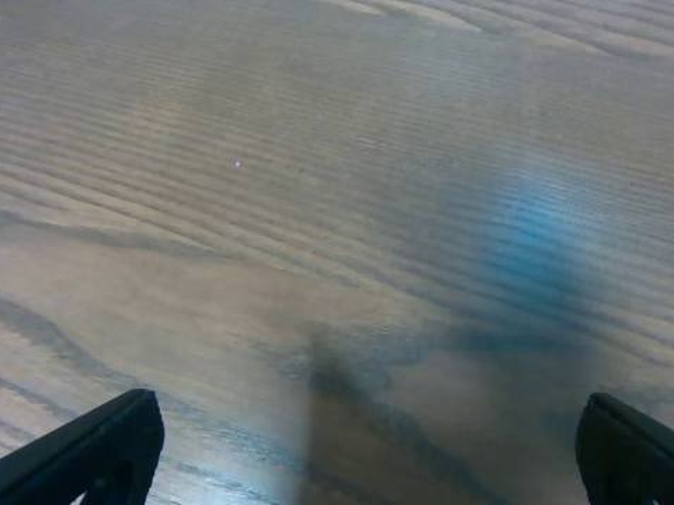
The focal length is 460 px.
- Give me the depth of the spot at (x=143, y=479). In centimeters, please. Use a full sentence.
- From the viewpoint of this photo, the spot at (x=143, y=479) is 9.3 cm away.
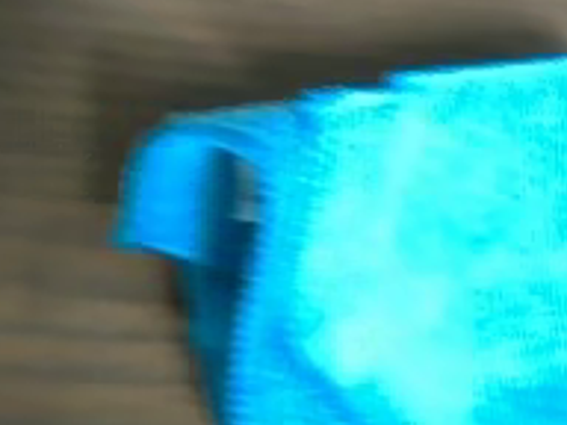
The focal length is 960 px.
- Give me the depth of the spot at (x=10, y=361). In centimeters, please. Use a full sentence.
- From the viewpoint of this photo, the spot at (x=10, y=361) is 21.4 cm away.
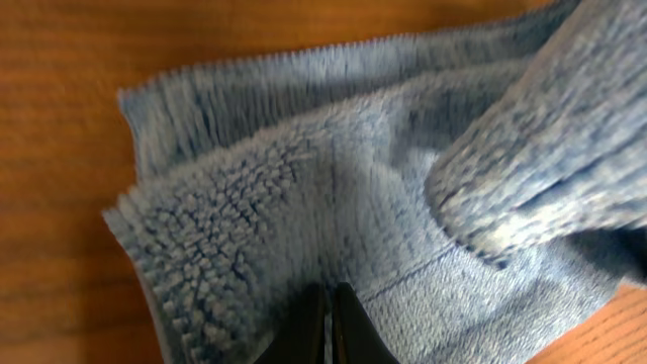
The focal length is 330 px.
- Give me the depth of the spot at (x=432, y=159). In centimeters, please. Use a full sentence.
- From the viewpoint of this photo, the spot at (x=432, y=159) is 12.0 cm away.
